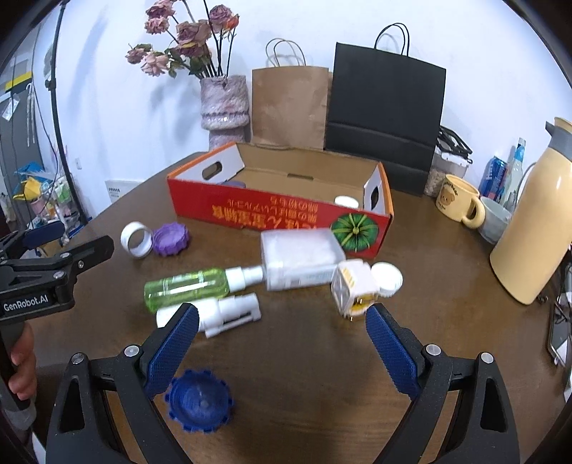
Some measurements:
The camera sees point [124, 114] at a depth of 636mm.
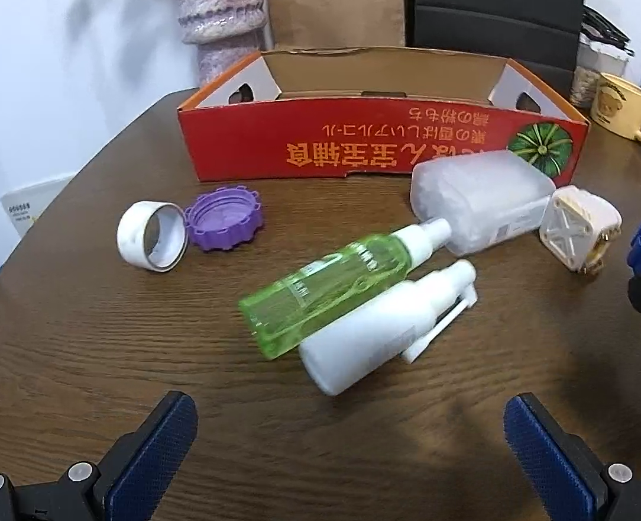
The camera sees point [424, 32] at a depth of 410mm.
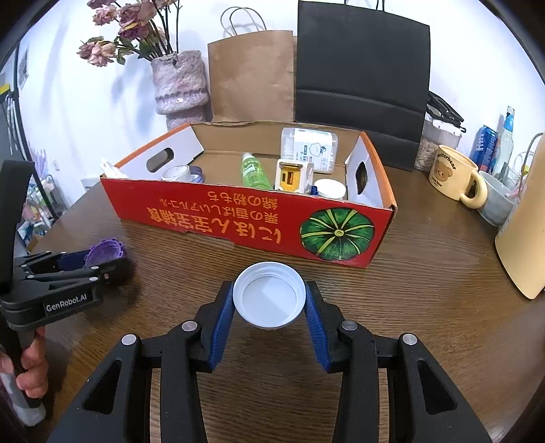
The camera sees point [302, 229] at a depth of 163mm.
